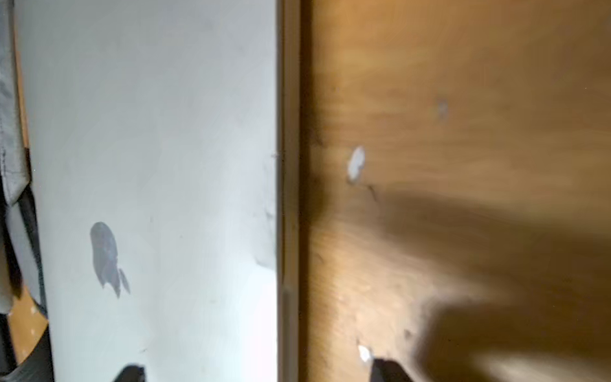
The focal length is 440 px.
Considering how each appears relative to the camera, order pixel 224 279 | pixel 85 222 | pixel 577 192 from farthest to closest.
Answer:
pixel 85 222 → pixel 224 279 → pixel 577 192

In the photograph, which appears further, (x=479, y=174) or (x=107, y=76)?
(x=107, y=76)

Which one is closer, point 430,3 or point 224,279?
point 430,3

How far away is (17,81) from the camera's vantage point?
24.6 cm

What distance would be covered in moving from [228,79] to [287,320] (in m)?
0.063

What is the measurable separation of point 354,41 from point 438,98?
0.022 metres

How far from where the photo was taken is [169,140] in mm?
138

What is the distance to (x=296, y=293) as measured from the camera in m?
0.121

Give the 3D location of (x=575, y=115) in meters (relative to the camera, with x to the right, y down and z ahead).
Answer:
(0.042, -0.012, 0.076)

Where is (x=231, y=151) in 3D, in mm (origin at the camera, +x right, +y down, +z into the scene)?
(-21, -11, 119)

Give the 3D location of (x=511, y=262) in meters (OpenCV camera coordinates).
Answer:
(0.036, 0.011, 0.087)

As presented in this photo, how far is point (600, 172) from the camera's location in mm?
75

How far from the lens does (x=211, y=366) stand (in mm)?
146

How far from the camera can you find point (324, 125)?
0.351ft

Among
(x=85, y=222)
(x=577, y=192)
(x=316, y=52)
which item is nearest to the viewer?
(x=577, y=192)

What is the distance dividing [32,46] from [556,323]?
24.6 centimetres

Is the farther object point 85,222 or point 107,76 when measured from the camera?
point 85,222

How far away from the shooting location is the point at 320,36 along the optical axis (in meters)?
0.102

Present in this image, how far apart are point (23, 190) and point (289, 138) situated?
24.9 centimetres

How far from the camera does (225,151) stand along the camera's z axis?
0.394 feet

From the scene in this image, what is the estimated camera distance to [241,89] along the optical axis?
0.111 meters

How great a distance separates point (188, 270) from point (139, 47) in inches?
2.90

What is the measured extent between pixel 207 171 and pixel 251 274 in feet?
0.101
